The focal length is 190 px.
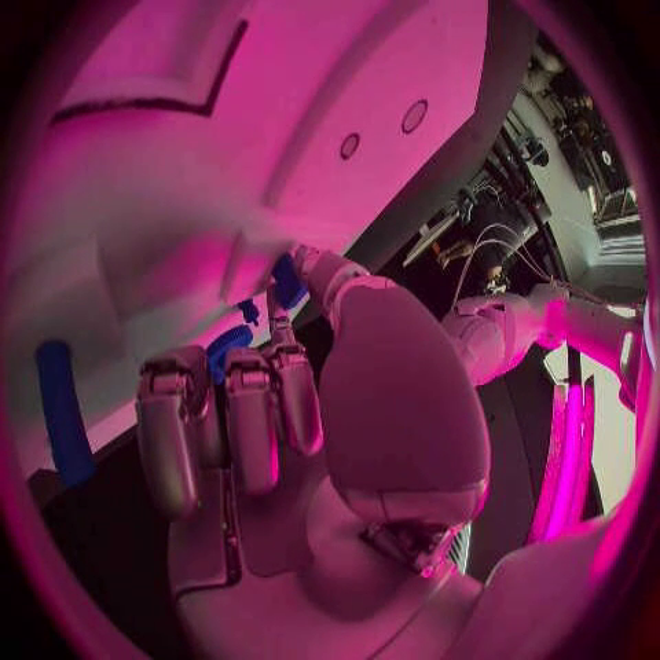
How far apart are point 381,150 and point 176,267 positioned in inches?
4.97

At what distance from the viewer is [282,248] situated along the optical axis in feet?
0.394

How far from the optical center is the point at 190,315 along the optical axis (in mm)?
104

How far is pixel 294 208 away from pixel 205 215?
1.84 inches

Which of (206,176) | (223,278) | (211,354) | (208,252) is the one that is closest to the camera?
(206,176)

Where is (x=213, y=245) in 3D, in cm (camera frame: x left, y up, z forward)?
(5.6, 3.4, 8.0)

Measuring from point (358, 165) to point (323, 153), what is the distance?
33mm

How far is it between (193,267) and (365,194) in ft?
0.414

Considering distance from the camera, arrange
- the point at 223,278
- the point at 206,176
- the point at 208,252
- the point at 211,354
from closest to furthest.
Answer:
1. the point at 206,176
2. the point at 208,252
3. the point at 223,278
4. the point at 211,354

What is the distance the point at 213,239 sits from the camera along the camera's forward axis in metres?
0.078

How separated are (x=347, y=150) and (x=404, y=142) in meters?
0.056

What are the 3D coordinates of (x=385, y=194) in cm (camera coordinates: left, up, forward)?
(-5.8, 10.4, 15.5)

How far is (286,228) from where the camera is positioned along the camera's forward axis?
0.107m

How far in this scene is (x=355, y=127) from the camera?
2.60 inches

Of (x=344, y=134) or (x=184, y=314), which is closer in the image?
(x=344, y=134)

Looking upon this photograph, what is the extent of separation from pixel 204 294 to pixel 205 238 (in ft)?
0.126

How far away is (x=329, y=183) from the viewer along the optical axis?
0.093 m

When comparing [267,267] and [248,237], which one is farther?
[267,267]

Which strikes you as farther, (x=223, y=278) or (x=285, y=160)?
(x=223, y=278)

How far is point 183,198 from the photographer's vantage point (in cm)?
5.0

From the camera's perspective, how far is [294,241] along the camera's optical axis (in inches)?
4.86

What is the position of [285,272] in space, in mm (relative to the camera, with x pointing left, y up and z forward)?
(26, 31, 121)

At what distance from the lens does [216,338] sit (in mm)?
162
